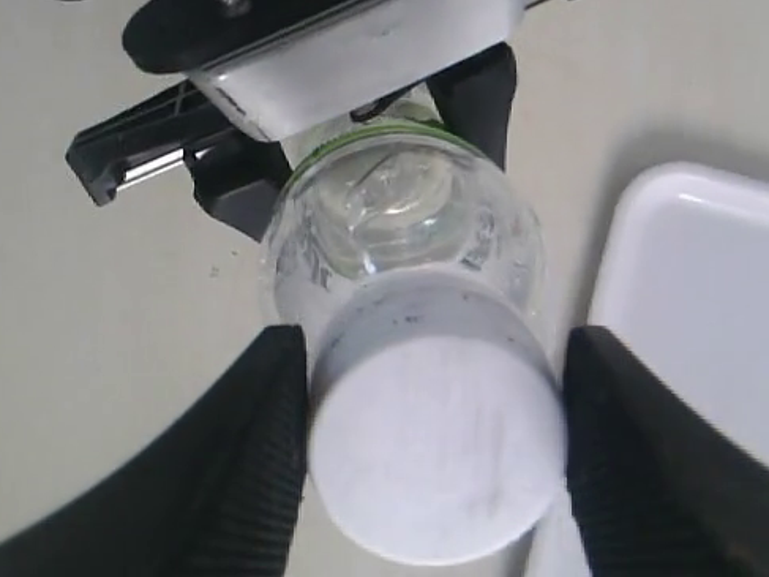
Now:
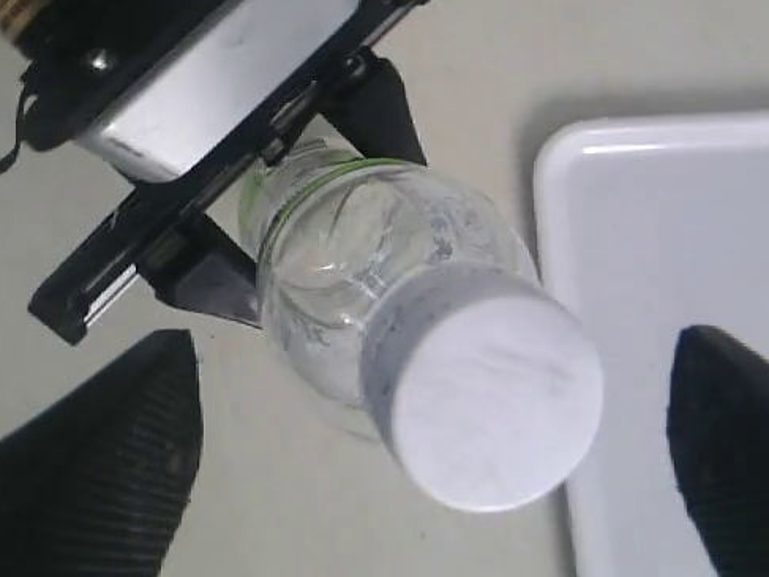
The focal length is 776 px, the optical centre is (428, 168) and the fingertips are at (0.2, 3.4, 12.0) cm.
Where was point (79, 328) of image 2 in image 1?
[109, 191]
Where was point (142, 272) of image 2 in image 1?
[188, 162]
